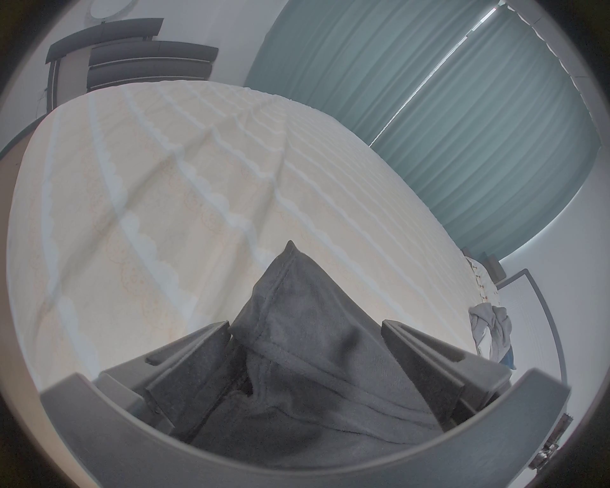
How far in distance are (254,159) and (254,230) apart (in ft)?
0.417

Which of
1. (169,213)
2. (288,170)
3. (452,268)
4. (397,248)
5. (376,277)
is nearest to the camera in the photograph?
(169,213)

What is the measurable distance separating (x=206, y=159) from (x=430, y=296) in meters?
0.438

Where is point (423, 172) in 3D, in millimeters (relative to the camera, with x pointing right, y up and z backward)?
(988, 594, -1126)

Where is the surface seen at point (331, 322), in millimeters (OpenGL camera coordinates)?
(22, -66, -129)

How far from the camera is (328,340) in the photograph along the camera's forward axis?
118 mm

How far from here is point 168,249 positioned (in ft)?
0.334

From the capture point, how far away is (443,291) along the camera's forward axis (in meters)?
0.328

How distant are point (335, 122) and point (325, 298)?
1.090 metres

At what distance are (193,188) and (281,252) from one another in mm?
110

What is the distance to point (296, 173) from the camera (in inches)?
9.76

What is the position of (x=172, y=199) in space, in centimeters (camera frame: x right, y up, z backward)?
(-11.9, 4.1, -12.2)

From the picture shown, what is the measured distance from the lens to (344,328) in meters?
0.131

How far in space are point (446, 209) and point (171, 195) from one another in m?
1.733

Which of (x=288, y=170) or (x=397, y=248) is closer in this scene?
(x=288, y=170)

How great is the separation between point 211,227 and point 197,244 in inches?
0.81

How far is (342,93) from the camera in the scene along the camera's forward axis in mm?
1077

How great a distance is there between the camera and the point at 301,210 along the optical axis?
0.206 m

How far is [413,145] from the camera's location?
1.055m

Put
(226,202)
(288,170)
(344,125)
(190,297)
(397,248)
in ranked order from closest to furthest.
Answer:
(190,297) < (226,202) < (288,170) < (397,248) < (344,125)

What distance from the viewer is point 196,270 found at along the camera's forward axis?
106 mm

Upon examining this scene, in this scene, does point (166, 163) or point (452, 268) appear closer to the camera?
point (166, 163)

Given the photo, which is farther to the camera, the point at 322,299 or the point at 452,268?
the point at 452,268
